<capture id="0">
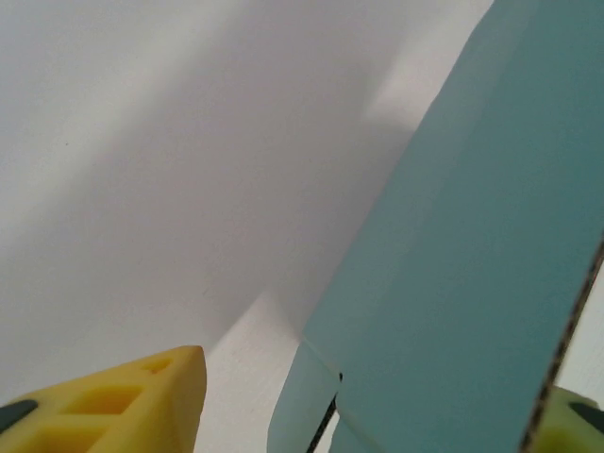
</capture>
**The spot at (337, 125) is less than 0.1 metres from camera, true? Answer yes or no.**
No

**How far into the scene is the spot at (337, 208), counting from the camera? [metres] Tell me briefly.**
0.224 metres from the camera.

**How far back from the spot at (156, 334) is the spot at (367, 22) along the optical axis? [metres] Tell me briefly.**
Approximately 0.052 metres.

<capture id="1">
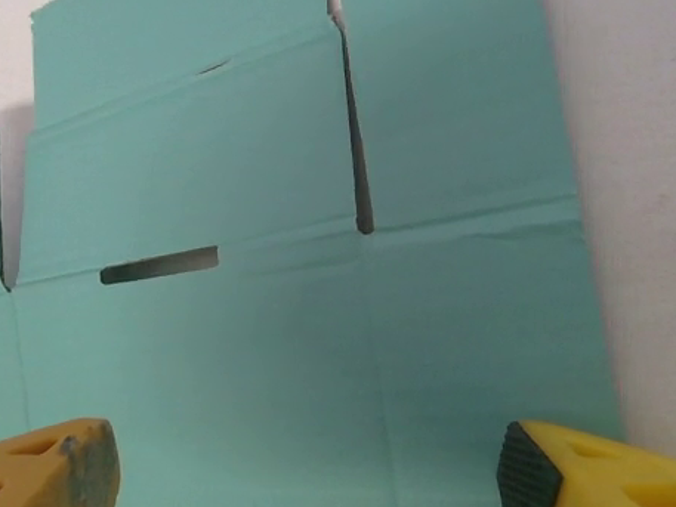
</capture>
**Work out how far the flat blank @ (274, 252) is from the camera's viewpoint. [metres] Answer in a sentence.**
The camera is 0.125 metres from the flat blank @ (274, 252).

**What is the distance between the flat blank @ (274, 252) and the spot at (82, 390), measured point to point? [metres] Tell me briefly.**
0.070 metres or so.

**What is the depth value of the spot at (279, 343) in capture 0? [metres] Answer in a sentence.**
That's 0.205 metres.

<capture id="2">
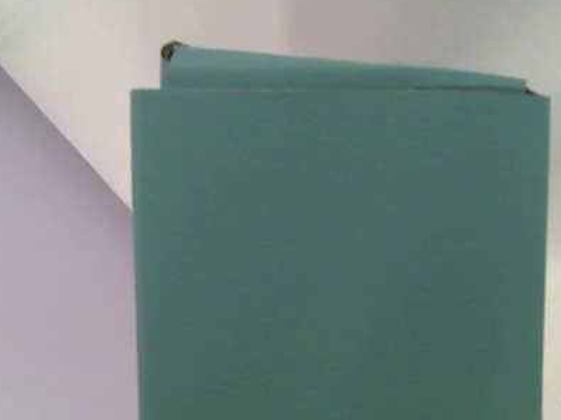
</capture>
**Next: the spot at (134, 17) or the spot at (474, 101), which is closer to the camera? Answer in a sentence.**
The spot at (474, 101) sits closer.

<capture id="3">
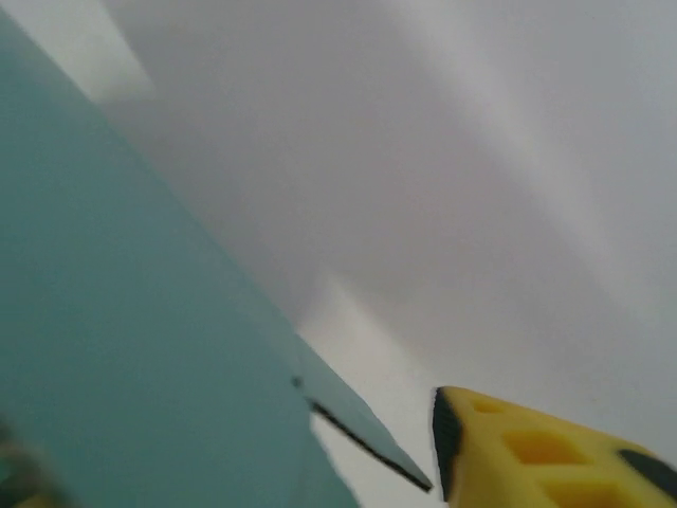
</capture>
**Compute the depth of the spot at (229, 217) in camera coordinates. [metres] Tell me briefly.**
About 0.203 metres from the camera.

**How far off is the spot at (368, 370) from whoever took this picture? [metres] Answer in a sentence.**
I'd say 0.204 metres.

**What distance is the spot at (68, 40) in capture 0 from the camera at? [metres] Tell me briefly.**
0.225 metres or so.

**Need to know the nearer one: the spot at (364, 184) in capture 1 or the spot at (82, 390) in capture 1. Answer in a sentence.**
That's the spot at (364, 184) in capture 1.

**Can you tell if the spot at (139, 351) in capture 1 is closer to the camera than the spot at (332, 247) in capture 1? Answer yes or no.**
No

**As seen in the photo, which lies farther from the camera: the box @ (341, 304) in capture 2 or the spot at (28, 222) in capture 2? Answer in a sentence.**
The spot at (28, 222) in capture 2, it's more distant.

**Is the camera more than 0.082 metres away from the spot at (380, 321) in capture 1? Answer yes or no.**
Yes

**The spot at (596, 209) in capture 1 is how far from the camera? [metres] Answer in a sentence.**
The spot at (596, 209) in capture 1 sits about 0.101 metres away.

